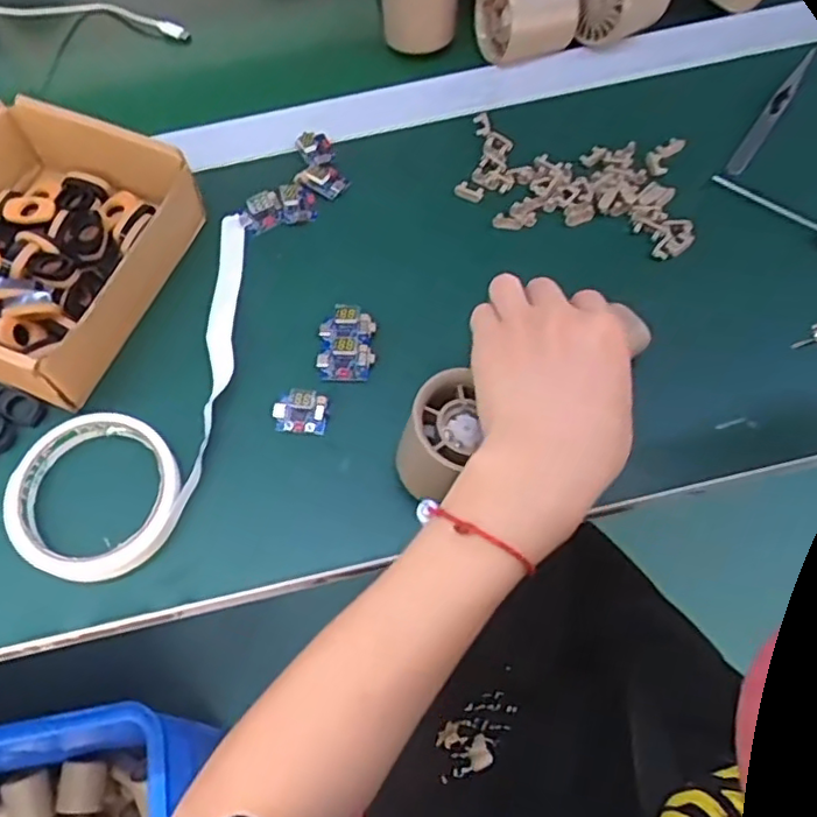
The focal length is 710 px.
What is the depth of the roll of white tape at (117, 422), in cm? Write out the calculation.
Edges: (245, 250), (6, 534)
Real size ≈ 22.3 cm
Apparent size = √((245 - 6)² + (534 - 250)²) = 371 px
Depth = focal length · real size / apparent size = 710 · 22.3 / 371 = 42.7 cm
